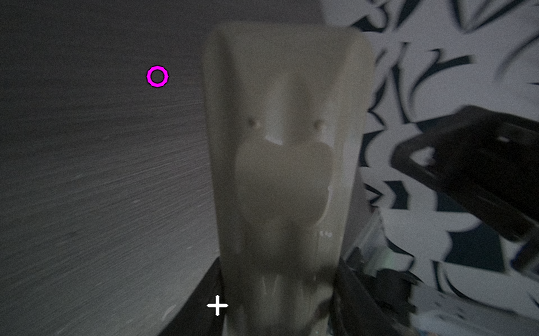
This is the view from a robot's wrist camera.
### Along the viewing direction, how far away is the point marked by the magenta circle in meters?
It's roughly 0.242 metres from the lens.

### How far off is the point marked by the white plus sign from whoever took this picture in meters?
I'd say 0.072 metres.

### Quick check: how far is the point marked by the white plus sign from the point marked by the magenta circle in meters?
About 0.264 metres, straight-line.

